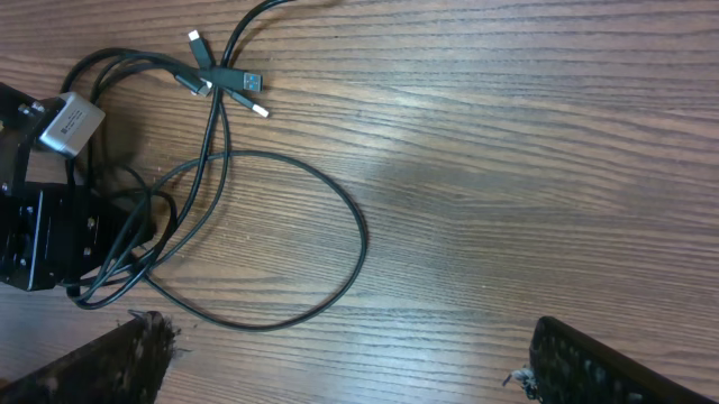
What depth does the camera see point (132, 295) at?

35.1 cm

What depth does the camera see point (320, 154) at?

28.5 cm

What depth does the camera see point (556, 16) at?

23.5 cm

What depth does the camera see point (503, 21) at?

24.2 cm

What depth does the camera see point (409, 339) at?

30.2 cm

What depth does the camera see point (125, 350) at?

7.5 cm

